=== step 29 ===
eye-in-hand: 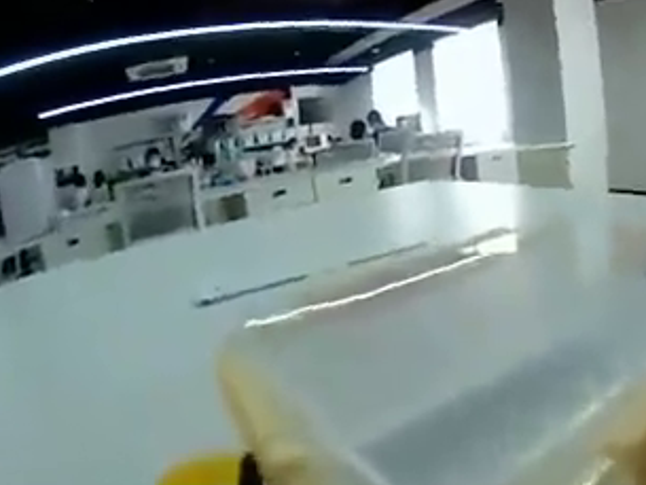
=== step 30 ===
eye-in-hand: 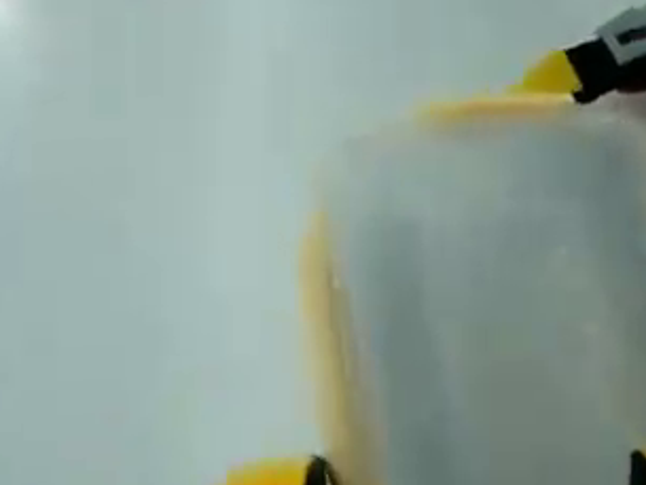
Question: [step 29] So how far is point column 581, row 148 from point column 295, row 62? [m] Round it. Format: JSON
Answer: {"answer_m": 4.5}

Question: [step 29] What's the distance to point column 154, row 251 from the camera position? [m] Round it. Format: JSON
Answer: {"answer_m": 0.9}

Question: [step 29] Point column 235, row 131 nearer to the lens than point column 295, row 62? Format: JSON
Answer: {"answer": true}

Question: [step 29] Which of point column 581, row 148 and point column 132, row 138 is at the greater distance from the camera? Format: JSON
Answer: {"answer": "point column 132, row 138"}

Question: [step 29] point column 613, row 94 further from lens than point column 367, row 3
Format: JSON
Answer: {"answer": false}

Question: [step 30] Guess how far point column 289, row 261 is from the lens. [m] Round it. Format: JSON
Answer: {"answer_m": 0.2}

